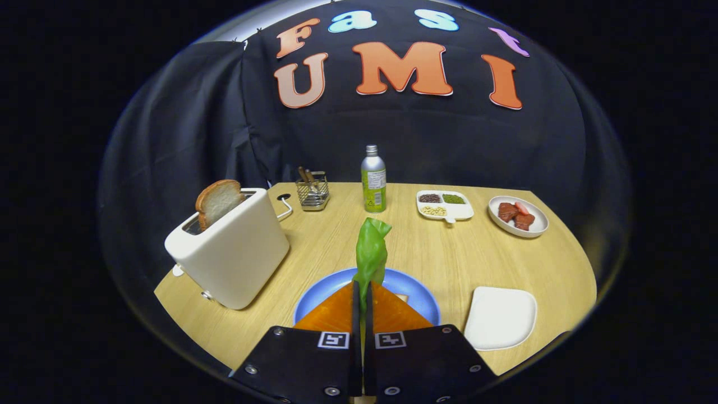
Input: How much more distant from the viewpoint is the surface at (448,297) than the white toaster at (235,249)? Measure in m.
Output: 0.035 m
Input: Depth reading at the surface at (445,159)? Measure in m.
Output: 0.650 m
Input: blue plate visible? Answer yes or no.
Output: Yes
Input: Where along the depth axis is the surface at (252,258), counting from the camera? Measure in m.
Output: 0.251 m
